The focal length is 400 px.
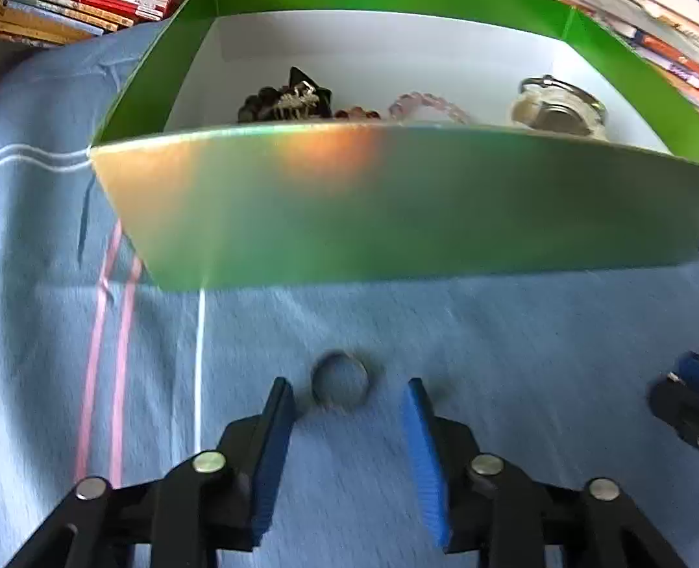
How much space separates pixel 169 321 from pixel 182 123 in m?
0.092

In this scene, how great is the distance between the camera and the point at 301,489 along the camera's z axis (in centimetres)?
11.3

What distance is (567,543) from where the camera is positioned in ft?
0.199

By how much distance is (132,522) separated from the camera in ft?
0.201

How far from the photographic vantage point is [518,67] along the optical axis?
0.270 meters

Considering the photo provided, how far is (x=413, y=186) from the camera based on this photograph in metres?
0.113

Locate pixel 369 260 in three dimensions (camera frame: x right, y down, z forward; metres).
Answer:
(0.007, -0.008, 0.143)

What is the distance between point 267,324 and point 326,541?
0.079 m

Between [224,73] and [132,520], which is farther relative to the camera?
[224,73]

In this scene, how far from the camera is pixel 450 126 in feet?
0.313

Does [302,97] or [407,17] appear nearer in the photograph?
[302,97]

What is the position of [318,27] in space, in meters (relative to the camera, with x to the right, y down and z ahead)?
(-0.021, -0.180, 0.238)

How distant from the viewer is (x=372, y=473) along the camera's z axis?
11.8cm

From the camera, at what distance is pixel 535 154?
0.342ft

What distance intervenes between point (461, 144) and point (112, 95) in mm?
265

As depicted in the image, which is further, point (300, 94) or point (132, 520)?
point (300, 94)

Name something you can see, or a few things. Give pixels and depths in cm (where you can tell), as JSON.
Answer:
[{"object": "green box", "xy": [411, 207], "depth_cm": 12.1}, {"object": "dark ornament", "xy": [291, 97], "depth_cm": 18.5}, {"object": "plain silver ring", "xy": [341, 380]}, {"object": "metal watch", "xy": [560, 110], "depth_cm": 18.7}]
